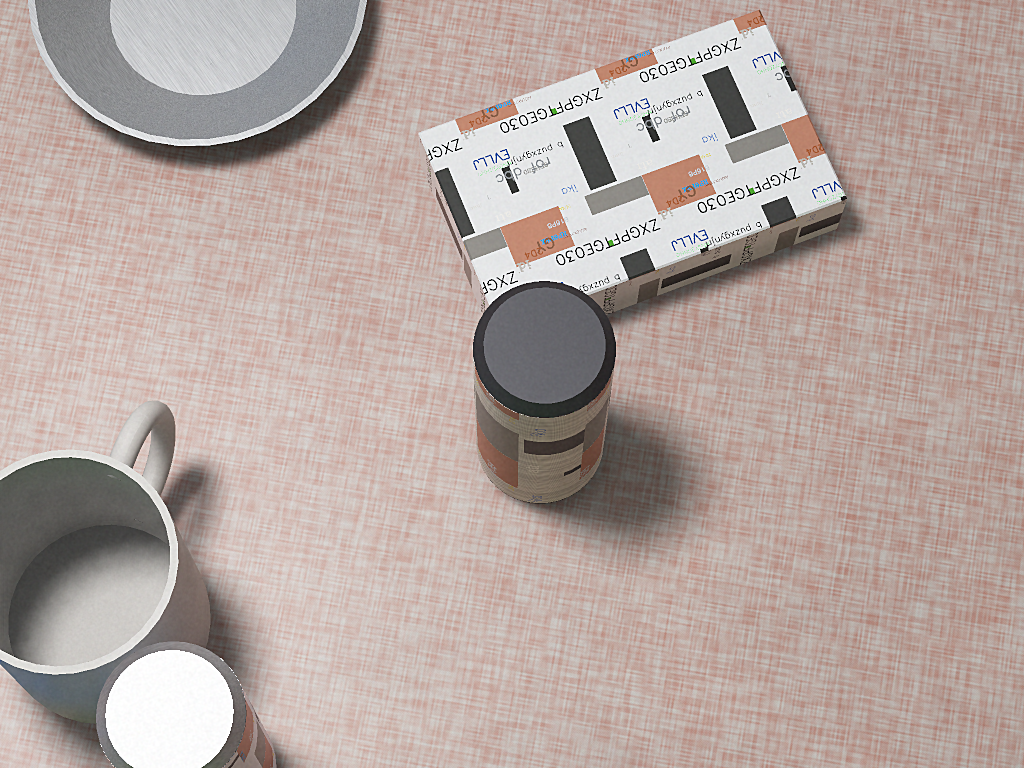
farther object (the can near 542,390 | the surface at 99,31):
The surface at 99,31
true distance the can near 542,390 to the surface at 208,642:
201 mm
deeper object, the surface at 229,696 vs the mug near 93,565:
The mug near 93,565
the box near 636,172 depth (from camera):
1061 mm
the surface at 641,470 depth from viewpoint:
1061 mm
